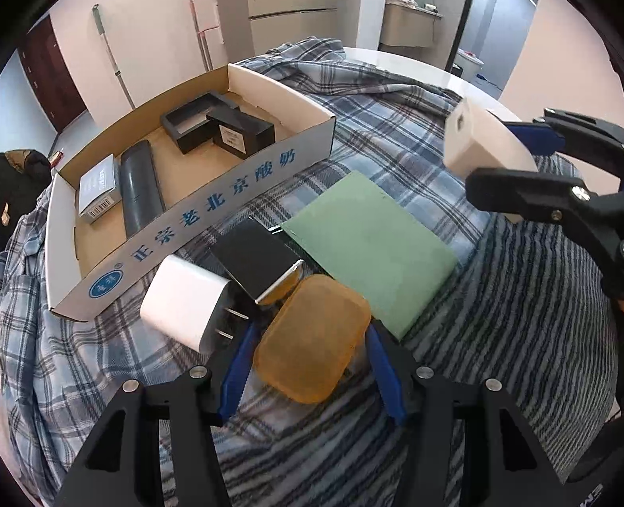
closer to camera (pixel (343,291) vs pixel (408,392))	pixel (408,392)
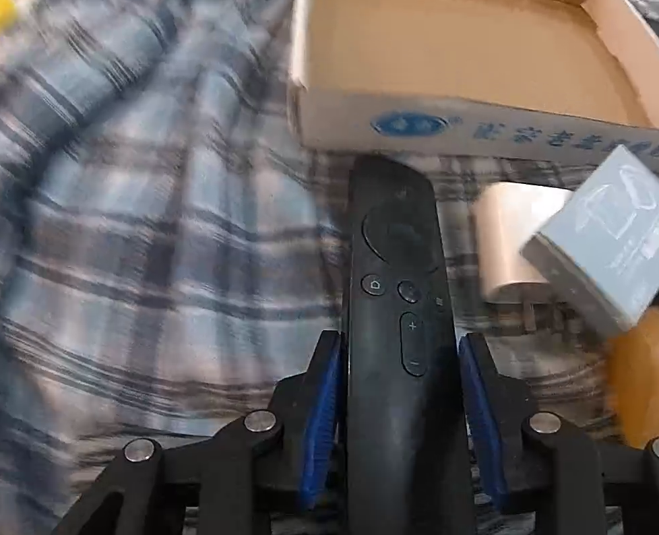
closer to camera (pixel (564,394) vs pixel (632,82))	pixel (564,394)
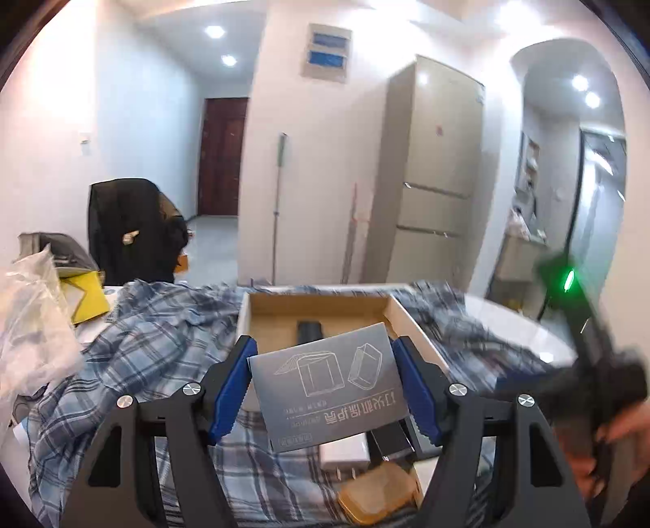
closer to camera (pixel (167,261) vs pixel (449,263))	pixel (167,261)
